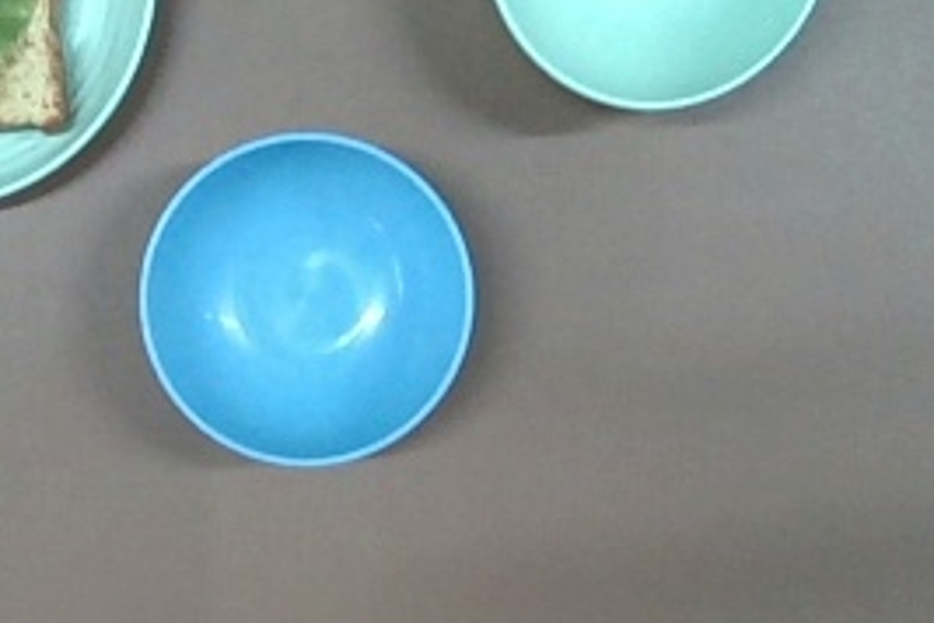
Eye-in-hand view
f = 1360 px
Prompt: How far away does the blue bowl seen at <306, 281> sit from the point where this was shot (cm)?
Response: 58.8

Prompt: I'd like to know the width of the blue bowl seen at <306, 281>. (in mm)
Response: 138

